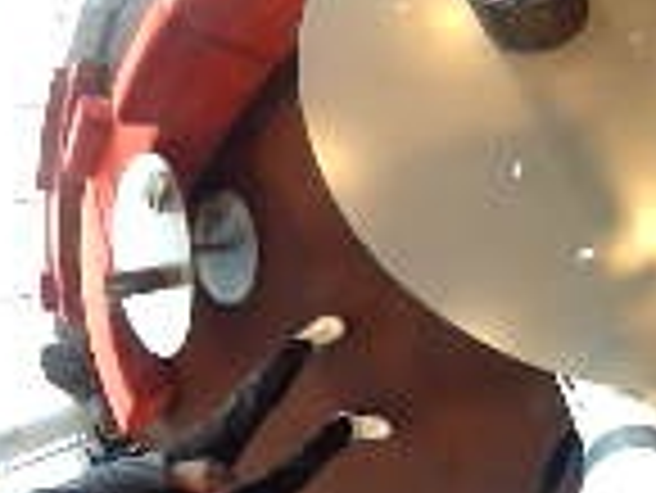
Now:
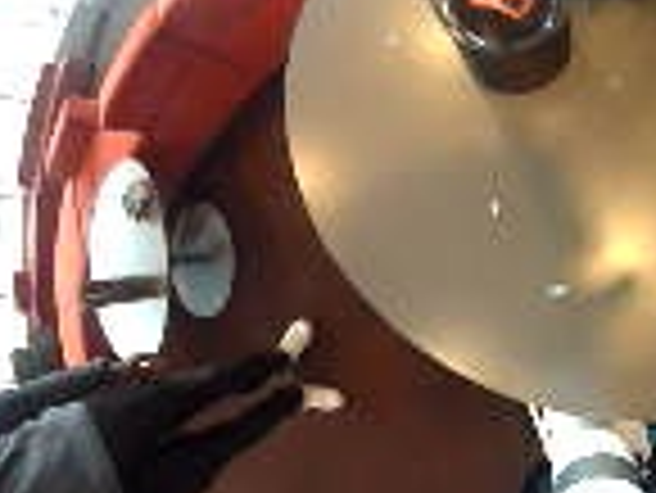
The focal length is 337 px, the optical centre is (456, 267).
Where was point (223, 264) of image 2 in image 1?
[246, 251]
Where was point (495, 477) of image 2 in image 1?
[523, 453]
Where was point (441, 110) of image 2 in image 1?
[459, 75]
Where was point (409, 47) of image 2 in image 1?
[423, 12]
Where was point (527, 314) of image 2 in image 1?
[559, 279]
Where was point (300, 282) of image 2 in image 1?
[324, 264]
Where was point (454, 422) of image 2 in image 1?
[481, 399]
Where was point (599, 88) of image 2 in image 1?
[620, 45]
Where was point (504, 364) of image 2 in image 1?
[536, 331]
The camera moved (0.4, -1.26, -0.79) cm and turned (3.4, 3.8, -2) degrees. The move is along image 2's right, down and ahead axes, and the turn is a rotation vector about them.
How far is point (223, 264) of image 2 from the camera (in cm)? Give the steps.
Match in image 1: (246, 251)
Lens distortion: too large to triangulate
Depth ≈ 143.8 cm
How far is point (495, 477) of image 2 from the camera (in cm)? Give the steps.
Match in image 1: (523, 453)
Lens distortion: too large to triangulate
Depth ≈ 117.9 cm
